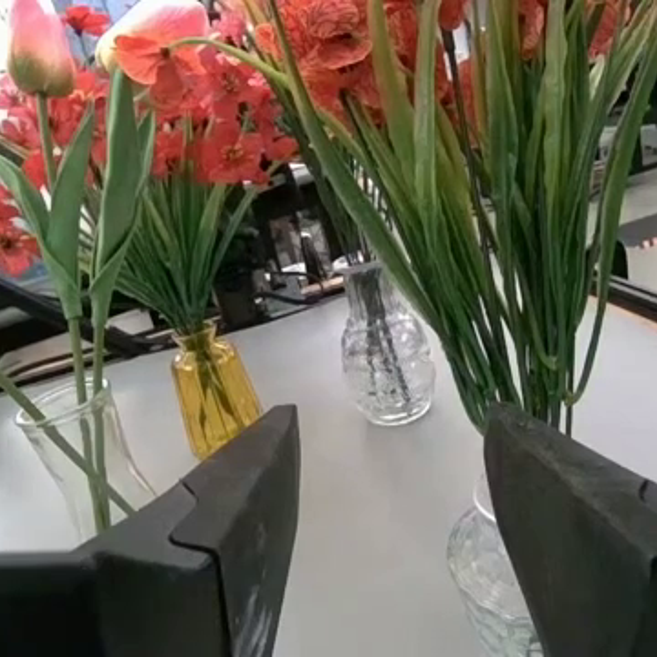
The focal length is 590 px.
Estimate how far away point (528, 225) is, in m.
0.186
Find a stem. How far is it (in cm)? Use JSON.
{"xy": [75, 458], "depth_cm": 27.6}
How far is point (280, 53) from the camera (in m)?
0.165
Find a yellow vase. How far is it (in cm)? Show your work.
Location: (212, 384)
Opposite edges: (179, 400), (246, 377)
Size in pixels = sqrt((246 - 179)**2 + (400 - 377)**2) = 71 px
Real size ~ 5.8 cm
Distance = focal length * real size / size in pixels = 590 * 5.8 / 71 = 48.2 cm
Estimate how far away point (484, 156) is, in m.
0.187
